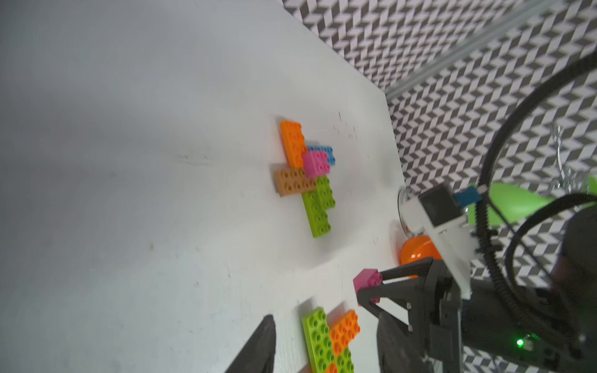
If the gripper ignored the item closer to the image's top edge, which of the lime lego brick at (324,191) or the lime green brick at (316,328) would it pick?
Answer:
the lime green brick
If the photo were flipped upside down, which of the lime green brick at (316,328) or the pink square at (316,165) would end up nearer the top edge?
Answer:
the lime green brick
